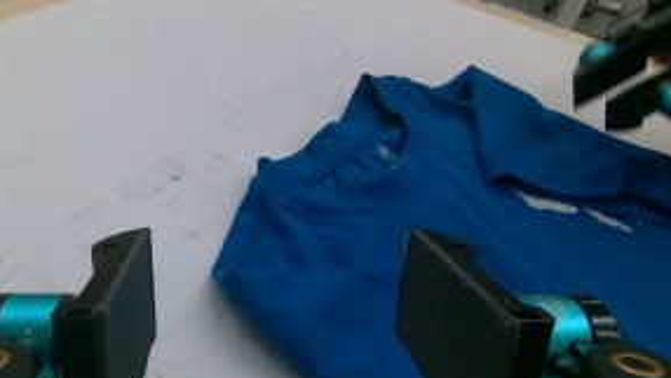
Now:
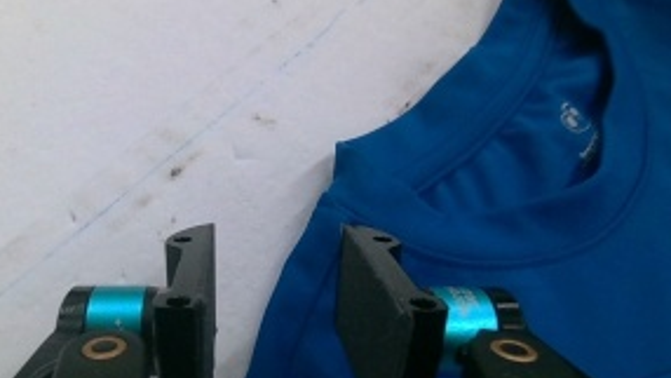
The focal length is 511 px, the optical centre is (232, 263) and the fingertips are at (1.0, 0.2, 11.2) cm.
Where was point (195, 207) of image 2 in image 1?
[187, 192]
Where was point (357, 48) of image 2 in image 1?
[271, 124]
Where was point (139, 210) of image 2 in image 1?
[157, 193]
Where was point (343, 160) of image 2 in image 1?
[263, 169]
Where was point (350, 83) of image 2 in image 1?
[268, 140]
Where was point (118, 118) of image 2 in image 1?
[142, 154]
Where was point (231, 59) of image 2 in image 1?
[202, 129]
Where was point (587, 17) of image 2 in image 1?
[393, 109]
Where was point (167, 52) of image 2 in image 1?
[166, 126]
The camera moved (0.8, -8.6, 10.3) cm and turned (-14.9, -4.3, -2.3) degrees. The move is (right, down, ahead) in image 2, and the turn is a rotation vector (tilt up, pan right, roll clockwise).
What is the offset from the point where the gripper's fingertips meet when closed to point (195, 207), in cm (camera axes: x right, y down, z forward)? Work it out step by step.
Same point in image 1: (187, 192)
Lens distortion: small
With the camera's turn undone = (187, 192) rotated by (14.9, 4.3, 2.3) degrees = (230, 47)
Parallax in y = 47 - 207 = -160 px
Pixels from centre = 47 - 263 = -216 px
Depth = (focal length · move down - pixels from centre · move ahead) / parallax = (511 · (-8.6) - (-216) · 10.3) / (-160) = (-4394.6 - (-2224.8)) / (-160) = -2169.8 / (-160) = 13.6 cm
Right of the camera = (x - centre x) · depth / focal length = (195 - 232) · 13.6 / 511 = -1.0 cm
Down from the camera = (y - centre y) · depth / focal length = (207 - 263) · 13.6 / 511 = -1.5 cm
From the fingertips = (right, down, depth) - fingertips = (-1.0, -1.5, 13.6) - (1.0, 0.2, 11.2) = (-2.0, -1.7, 2.4) cm
Would the fingertips close on that exact spot? no
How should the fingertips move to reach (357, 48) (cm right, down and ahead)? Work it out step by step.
Same point in image 1: (271, 124)
Lens distortion: small
With the camera's turn undone = (271, 124) rotated by (14.9, 4.3, 2.3) degrees = (326, -33)
Parallax in y = -33 - 48 = -81 px
Pixels from centre = -33 - 263 = -296 px
Depth = (focal length · move down - pixels from centre · move ahead) / parallax = (511 · (-8.6) - (-296) · 10.3) / (-81) = (-4394.6 - (-3048.8)) / (-81) = -1345.8 / (-81) = 16.6 cm
Right of the camera = (x - centre x) · depth / focal length = (357 - 232) · 16.6 / 511 = 4.1 cm
Down from the camera = (y - centre y) · depth / focal length = (48 - 263) · 16.6 / 511 = -7.0 cm
From the fingertips = (right, down, depth) - fingertips = (4.1, -7.0, 16.6) - (1.0, 0.2, 11.2) = (3.1, -7.2, 5.4) cm
Would the fingertips close on that exact spot? no
